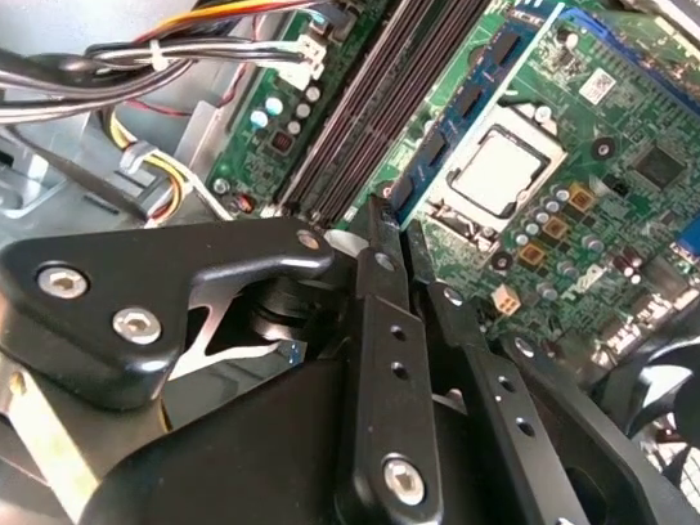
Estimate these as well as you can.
Q1. Which has the larger distance to the camera, the surface at 216,216 or the surface at 537,457? Format: JSON
A1. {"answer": "surface at 216,216"}

Q2. Checking: how far is the surface at 425,81 from my camera right now in centimeters? Format: JSON
A2. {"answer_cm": 22.9}

Q3. closer to camera: the surface at 233,305 or the surface at 278,180? Format: JSON
A3. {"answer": "surface at 233,305"}

Q4. Compute the depth of the surface at 92,409 in camera coordinates. Measure in centimeters. Format: JSON
A4. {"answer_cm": 7.1}

Q5. what's the real distance the surface at 537,457 to the surface at 92,409
Measure in centimeters. Format: JSON
A5. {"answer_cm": 6.7}

Q6. Let me know whether the surface at 345,94 is farther from the camera than 11 centimetres. Format: JSON
A6. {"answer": true}

